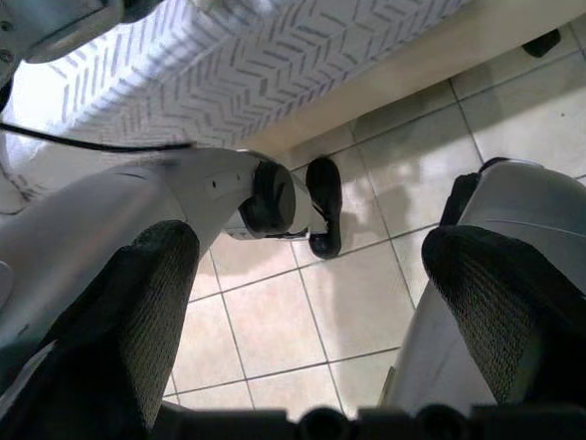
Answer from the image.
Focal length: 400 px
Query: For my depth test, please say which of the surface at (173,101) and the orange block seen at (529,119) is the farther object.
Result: No orange block in view.
Query: I want to know how far the surface at (149,24) is from the tiles seen at (372,304). Measure in centimetres. Just the number.
Result: 55.0
